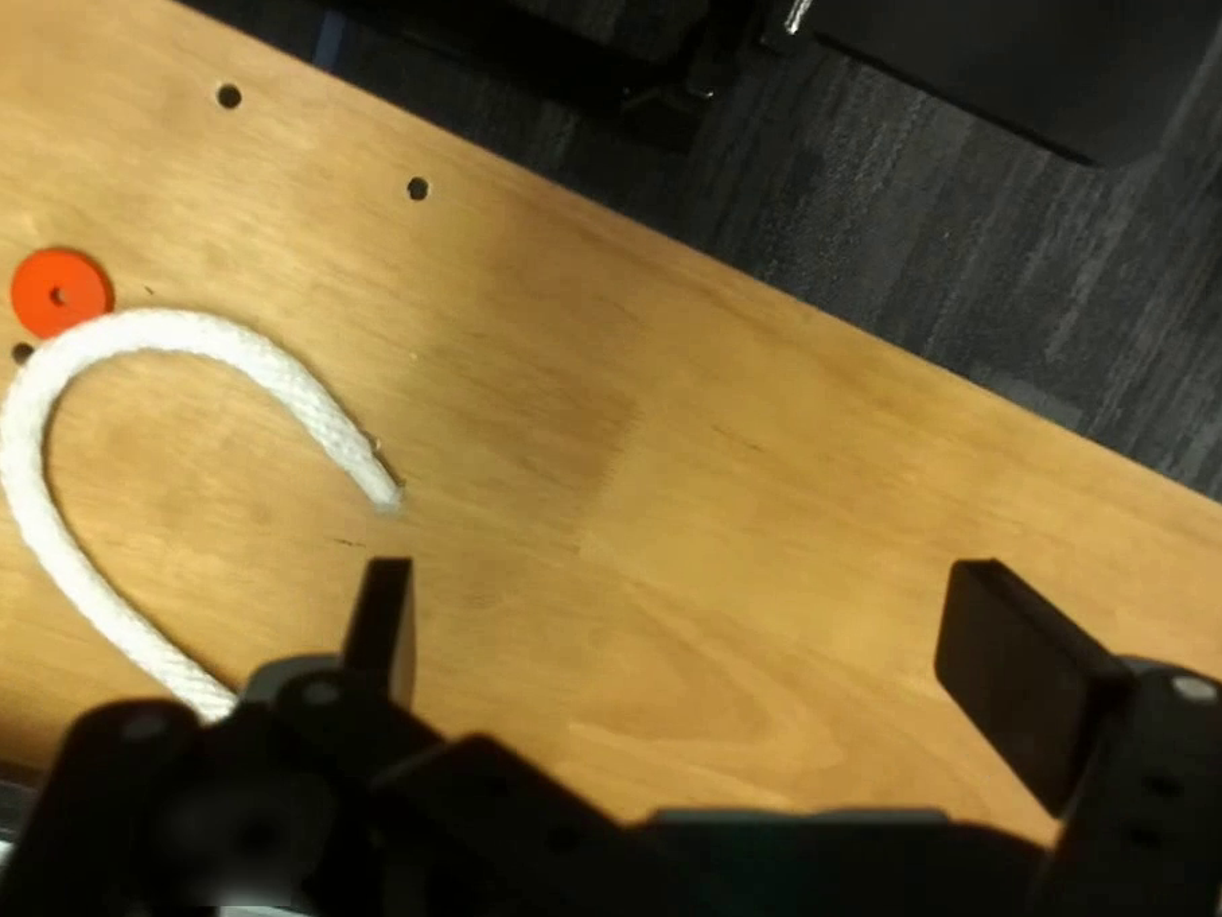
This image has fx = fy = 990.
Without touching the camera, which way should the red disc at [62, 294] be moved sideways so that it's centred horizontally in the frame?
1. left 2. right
2.
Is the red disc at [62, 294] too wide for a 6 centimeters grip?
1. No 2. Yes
1.
